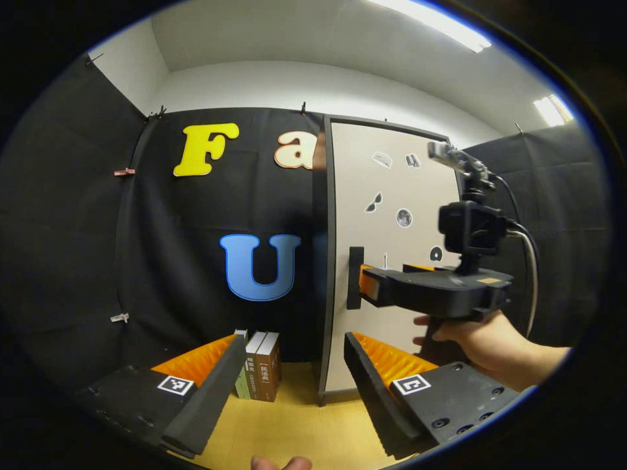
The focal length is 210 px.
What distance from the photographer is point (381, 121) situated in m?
0.476

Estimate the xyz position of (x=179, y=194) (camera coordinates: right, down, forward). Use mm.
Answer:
(-576, -207, 759)

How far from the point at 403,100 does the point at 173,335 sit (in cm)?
205.6

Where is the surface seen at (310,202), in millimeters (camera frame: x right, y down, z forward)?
(-11, -162, 893)

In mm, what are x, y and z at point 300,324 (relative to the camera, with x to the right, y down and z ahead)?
(-48, 443, 837)

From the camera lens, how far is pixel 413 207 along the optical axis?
0.465 m

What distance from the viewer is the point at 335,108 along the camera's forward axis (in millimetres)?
976

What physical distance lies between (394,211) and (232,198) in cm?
64.3

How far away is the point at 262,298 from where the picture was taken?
81.2 cm

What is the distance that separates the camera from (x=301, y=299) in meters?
0.846

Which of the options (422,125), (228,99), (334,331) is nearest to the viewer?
(334,331)

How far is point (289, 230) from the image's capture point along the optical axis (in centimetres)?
86.2

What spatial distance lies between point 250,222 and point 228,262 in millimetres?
210

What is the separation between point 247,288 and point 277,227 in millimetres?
315

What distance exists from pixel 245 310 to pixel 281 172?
0.702m

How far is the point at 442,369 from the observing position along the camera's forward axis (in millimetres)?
70

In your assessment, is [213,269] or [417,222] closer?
[417,222]

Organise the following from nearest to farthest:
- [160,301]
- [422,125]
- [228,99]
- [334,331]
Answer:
[334,331], [160,301], [228,99], [422,125]

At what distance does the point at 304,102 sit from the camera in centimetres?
94.3

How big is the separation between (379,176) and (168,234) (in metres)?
0.825

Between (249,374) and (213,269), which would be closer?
(249,374)

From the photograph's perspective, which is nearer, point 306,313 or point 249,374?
point 249,374

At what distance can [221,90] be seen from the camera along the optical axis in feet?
2.728
